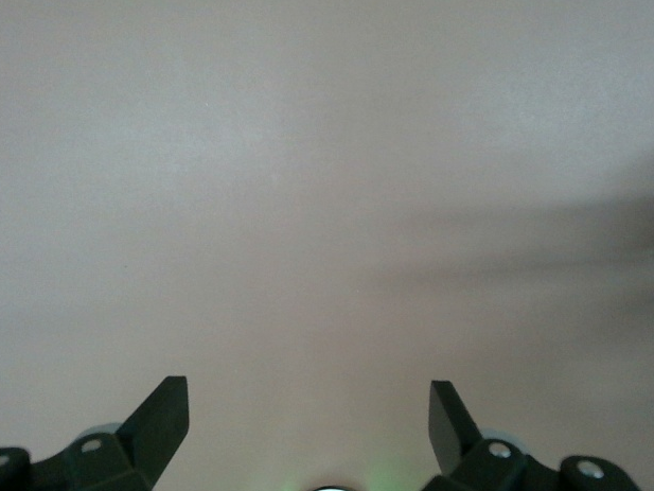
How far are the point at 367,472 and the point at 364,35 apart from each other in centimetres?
66.4

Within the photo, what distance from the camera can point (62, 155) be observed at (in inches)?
23.26

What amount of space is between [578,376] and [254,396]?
507mm

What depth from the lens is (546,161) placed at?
578 mm

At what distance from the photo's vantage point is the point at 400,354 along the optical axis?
62.9cm

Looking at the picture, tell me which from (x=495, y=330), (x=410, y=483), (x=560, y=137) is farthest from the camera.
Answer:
(x=410, y=483)

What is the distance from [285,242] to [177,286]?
0.18 metres

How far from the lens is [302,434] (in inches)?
25.74

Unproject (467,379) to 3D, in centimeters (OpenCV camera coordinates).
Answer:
(22.0, 20.8, 63.3)

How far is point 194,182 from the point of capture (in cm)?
59.4

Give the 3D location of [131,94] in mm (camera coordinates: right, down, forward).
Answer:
(-272, -210, 575)

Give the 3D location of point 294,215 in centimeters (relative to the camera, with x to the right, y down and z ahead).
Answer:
(-4.7, -4.3, 59.8)

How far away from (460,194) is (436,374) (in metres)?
0.28

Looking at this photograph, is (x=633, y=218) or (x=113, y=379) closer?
(x=633, y=218)

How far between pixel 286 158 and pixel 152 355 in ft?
1.21

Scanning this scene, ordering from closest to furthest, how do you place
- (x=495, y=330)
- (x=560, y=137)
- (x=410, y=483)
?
(x=560, y=137)
(x=495, y=330)
(x=410, y=483)

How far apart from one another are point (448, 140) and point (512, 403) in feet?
1.38

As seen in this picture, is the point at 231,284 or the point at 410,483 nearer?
the point at 231,284

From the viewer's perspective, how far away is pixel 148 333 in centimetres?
63.2

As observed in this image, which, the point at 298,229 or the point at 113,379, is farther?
the point at 113,379

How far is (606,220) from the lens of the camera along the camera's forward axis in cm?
58.8

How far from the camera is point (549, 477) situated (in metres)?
0.10

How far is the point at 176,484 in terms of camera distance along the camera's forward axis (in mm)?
674
